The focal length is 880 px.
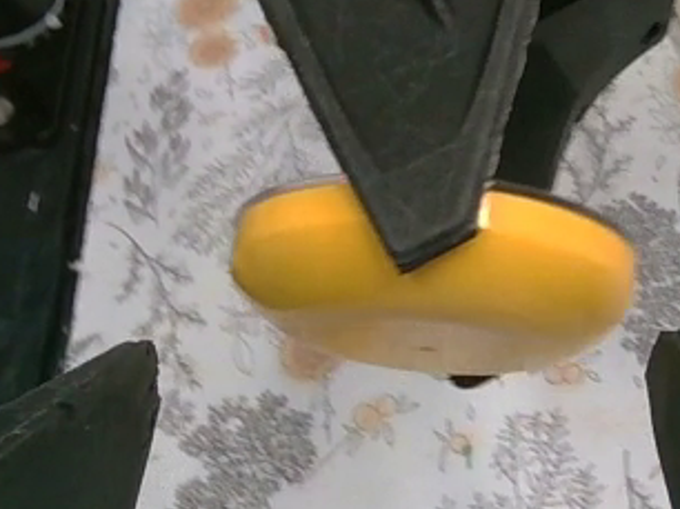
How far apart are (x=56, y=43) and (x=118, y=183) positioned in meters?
0.121

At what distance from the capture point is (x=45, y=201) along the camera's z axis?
479 mm

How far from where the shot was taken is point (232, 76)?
1.668 feet

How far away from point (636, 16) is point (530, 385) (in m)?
0.195

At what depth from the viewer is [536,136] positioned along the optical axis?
0.210 m

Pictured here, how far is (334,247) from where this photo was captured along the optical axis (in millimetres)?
132

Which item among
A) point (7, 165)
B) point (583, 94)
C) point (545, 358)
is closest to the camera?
point (545, 358)

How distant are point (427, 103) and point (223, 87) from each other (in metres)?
0.394

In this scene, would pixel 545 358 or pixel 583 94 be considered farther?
pixel 583 94

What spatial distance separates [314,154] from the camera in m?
0.466

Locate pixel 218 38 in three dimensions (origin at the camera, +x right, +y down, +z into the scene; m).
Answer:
(-0.072, -0.129, 0.528)

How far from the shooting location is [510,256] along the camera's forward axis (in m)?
0.129

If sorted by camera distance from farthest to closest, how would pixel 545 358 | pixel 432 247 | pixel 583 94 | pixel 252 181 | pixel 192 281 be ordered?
pixel 252 181, pixel 192 281, pixel 583 94, pixel 545 358, pixel 432 247

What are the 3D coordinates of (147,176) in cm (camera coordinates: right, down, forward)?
(-10.2, -4.2, 47.6)

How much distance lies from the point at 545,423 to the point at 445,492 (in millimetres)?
51

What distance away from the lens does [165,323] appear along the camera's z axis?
0.423 metres

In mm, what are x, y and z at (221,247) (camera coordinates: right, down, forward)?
(-58, -3, 442)

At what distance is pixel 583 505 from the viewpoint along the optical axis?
1.125 feet

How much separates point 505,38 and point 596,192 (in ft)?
1.036

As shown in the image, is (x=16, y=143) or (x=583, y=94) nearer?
(x=583, y=94)

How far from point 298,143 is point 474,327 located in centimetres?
34.3

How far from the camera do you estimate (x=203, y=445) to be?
38.5 cm

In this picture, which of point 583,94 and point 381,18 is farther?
point 583,94
